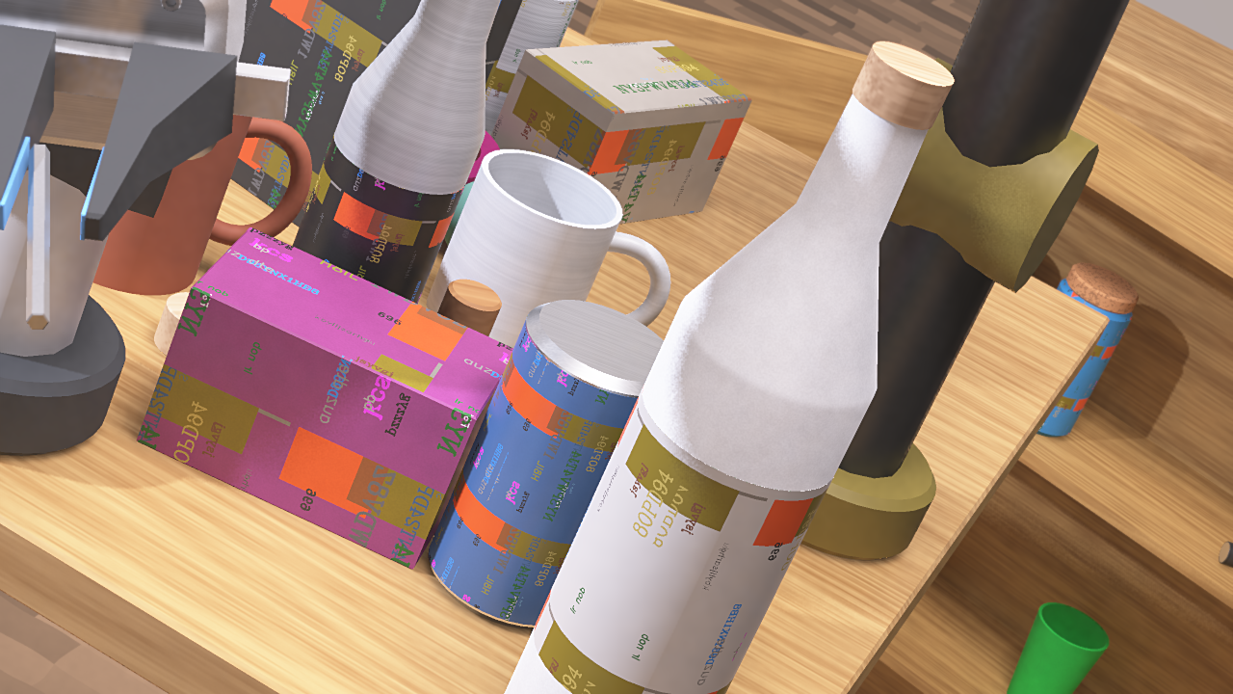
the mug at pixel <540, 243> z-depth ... 1.24 meters
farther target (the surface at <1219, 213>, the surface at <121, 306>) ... the surface at <1219, 213>
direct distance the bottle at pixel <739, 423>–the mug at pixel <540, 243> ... 0.34 meters
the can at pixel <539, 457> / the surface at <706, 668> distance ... 0.12 meters
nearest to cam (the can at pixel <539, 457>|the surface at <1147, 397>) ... the can at pixel <539, 457>
